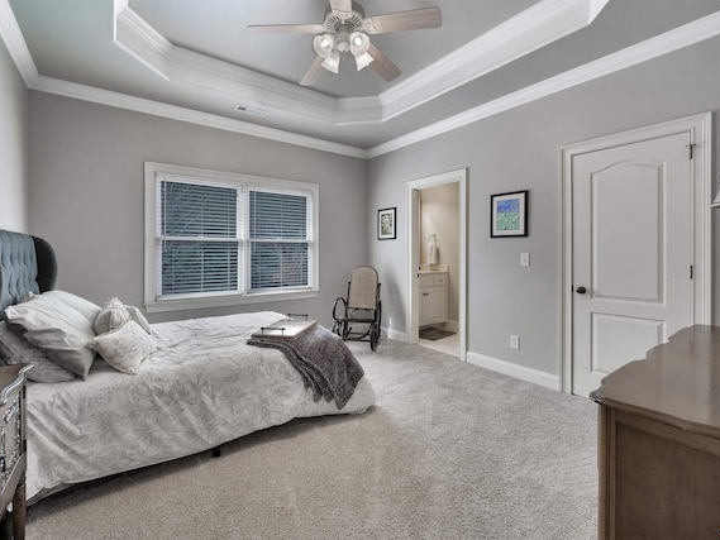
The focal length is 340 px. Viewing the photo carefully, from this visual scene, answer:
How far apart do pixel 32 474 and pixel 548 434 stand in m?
2.90

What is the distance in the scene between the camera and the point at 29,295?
2.05 meters

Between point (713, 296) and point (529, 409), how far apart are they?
4.65 feet

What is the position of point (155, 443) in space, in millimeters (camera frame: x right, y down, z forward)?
(-1110, 938, 1837)

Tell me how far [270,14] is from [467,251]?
9.42 ft

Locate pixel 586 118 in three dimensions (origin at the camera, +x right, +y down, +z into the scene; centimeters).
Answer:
(188, -126, 292)

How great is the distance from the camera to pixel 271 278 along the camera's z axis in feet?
14.4

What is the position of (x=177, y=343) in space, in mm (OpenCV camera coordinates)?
(-1291, 520, 2408)

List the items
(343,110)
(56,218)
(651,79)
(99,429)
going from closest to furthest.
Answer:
1. (99,429)
2. (651,79)
3. (56,218)
4. (343,110)

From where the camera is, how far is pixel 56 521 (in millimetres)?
1543

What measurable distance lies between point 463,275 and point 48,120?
427 centimetres

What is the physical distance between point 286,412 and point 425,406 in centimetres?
114

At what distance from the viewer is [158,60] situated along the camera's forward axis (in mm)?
2929

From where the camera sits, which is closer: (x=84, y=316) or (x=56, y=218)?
(x=84, y=316)

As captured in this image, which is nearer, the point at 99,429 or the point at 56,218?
the point at 99,429

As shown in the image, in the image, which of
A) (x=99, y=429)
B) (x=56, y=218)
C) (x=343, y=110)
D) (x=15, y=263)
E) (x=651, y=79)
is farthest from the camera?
(x=343, y=110)

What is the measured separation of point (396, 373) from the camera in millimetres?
3541

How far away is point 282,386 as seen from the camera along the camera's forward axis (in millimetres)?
2263

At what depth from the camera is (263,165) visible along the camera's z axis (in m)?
4.23

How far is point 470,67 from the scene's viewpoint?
10.1 feet

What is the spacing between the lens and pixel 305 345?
246 cm

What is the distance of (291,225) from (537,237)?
9.44ft

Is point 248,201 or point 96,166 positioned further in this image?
point 248,201
